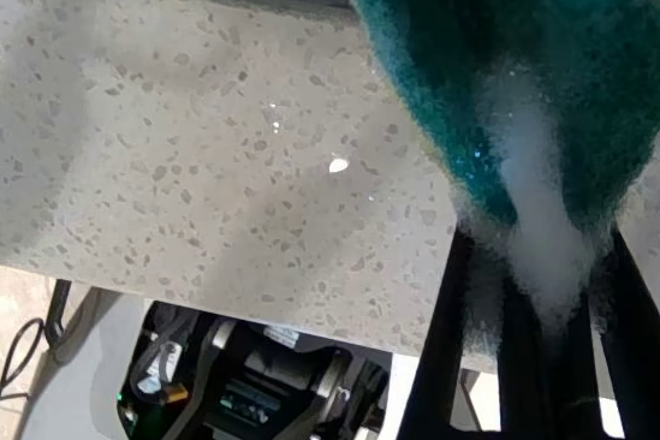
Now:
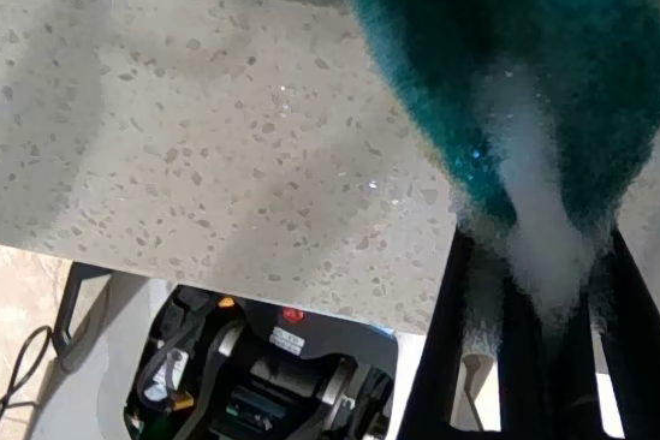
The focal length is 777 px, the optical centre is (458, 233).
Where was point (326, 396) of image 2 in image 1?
[321, 388]
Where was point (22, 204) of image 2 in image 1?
[5, 221]
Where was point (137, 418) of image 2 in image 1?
[131, 411]
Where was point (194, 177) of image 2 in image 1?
[183, 195]
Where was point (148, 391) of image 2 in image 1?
[142, 383]
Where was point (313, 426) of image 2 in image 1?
[308, 418]
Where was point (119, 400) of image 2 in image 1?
[113, 392]
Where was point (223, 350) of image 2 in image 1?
[216, 342]
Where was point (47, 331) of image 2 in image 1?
[39, 323]
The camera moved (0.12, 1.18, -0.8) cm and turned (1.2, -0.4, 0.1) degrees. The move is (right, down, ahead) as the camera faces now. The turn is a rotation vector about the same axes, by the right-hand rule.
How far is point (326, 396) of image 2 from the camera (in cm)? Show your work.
Match in image 1: (321, 388)
Lens distortion: small
Without the rotation = (321, 388) rotated by (-1.2, 0.4, -0.1) degrees = (326, 405)
Shift in y = 405 - 396 = 9 px, too small to triangulate
Depth ≈ 106.0 cm
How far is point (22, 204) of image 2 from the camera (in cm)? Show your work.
Match in image 1: (5, 221)
Lens distortion: small
Without the rotation = (5, 221) rotated by (-1.2, 0.4, -0.1) degrees = (12, 238)
Shift in y = 238 - 204 = 34 px
Pixels from centre = 238 - 233 = 5 px
Depth = (focal length × move down - pixels from centre × move ahead) / shift = (777 × 1.18 - 5 × (-0.8)) / 34 = (916.86 - (-4)) / 34 = 920.86 / 34 = 27.1 cm
